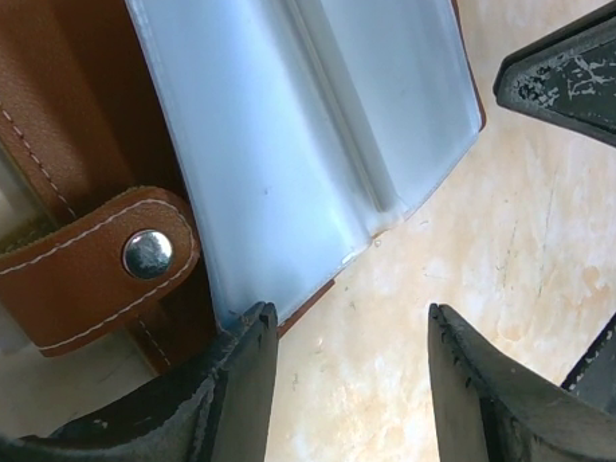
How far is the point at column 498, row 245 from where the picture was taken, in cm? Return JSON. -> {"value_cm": 25.1}
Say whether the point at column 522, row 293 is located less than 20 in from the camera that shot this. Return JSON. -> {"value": true}
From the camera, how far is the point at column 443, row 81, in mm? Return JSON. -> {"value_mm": 187}
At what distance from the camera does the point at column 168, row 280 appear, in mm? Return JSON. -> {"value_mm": 119}
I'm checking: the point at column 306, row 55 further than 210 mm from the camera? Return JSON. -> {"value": false}
